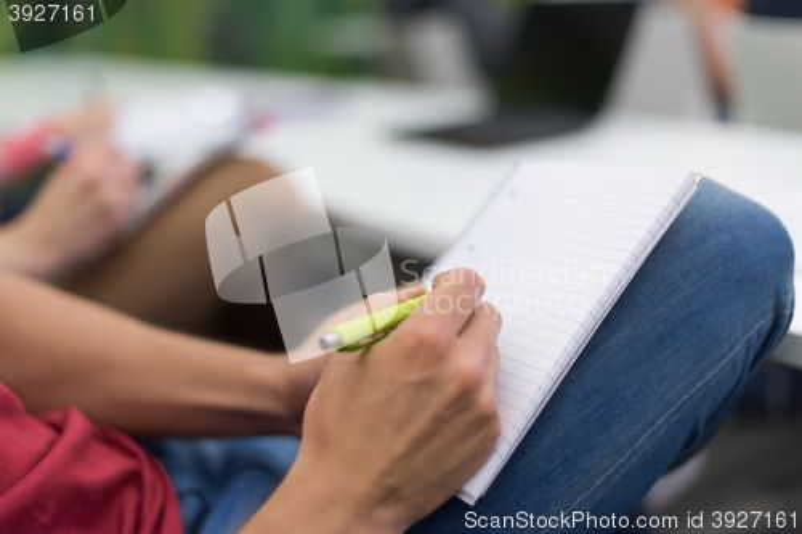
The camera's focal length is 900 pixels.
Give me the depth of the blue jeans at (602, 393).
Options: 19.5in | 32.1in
19.5in
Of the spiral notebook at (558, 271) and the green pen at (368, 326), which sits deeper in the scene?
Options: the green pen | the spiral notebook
the spiral notebook
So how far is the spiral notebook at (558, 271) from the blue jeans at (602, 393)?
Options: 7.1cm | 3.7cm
7.1cm
